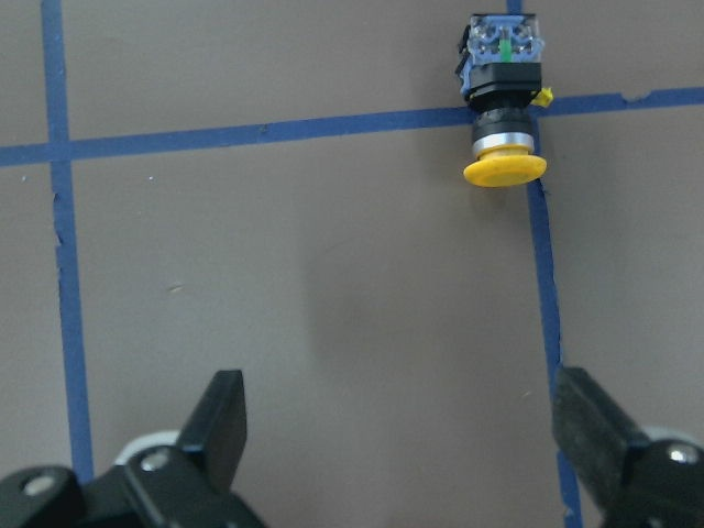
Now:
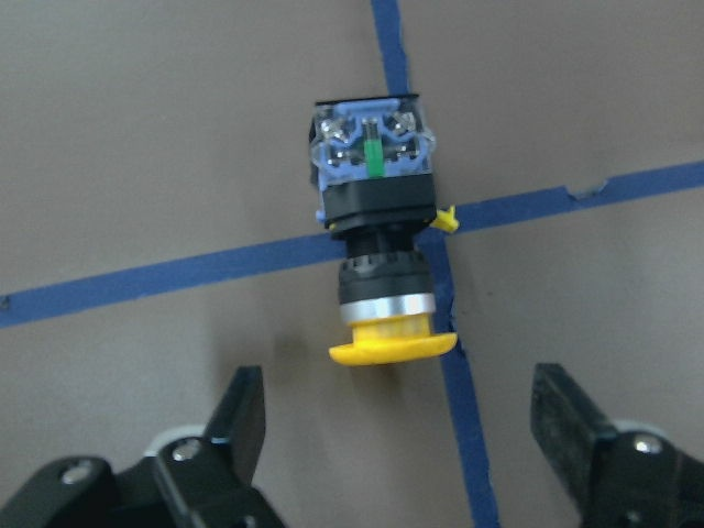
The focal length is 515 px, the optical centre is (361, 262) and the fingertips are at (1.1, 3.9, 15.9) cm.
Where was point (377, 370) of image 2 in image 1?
[485, 196]
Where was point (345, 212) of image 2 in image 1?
[485, 82]
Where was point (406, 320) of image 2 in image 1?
[516, 149]
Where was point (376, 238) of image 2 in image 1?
[503, 99]
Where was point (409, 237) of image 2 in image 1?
[522, 102]
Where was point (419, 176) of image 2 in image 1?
[532, 64]
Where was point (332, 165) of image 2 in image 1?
[480, 53]
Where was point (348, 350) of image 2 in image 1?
[479, 164]
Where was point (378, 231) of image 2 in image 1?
[504, 96]
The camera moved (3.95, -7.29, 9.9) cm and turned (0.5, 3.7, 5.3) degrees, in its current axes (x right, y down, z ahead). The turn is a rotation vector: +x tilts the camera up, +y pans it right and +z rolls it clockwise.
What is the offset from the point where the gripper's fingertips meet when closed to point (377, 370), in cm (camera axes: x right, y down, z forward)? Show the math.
Same point in image 1: (485, 196)
Lens distortion: small
Without the rotation = (485, 196) rotated by (-0.5, -3.7, -5.3) degrees = (444, 192)
Shift in y = 192 - 370 = -178 px
Pixels from centre = 192 - 262 = -70 px
Depth = (focal length * move down - pixels from centre * move ahead) / shift = (515 * (-7.29) - (-70) * 9.9) / (-178) = (-3754.35 - (-693)) / (-178) = -3061.35 / (-178) = 17.2 cm
Right of the camera = (x - centre x) * depth / focal length = (377 - 361) * 17.2 / 515 = 0.5 cm
Down from the camera = (y - centre y) * depth / focal length = (370 - 262) * 17.2 / 515 = 3.6 cm
Offset = (right, down, depth) - fingertips = (0.5, 3.6, 17.2) - (1.1, 3.9, 15.9) = (-0.6, -0.3, 1.3) cm
Between the fingers? maybe
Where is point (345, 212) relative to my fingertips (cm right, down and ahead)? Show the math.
Same point in image 1: (485, 82)
Lens distortion: small
Without the rotation = (485, 82) rotated by (-0.5, -3.7, -5.3) degrees = (433, 80)
Shift in y = 80 - 212 = -132 px
Pixels from centre = 80 - 262 = -182 px
Depth = (focal length * move down - pixels from centre * move ahead) / shift = (515 * (-7.29) - (-182) * 9.9) / (-132) = (-3754.35 - (-1801.8)) / (-132) = -1952.55 / (-132) = 14.8 cm
Right of the camera = (x - centre x) * depth / focal length = (345 - 361) * 14.8 / 515 = -0.5 cm
Down from the camera = (y - centre y) * depth / focal length = (212 - 262) * 14.8 / 515 = -1.4 cm
Offset = (right, down, depth) - fingertips = (-0.5, -1.4, 14.8) - (1.1, 3.9, 15.9) = (-1.6, -5.3, -1.1) cm
Between the fingers? no
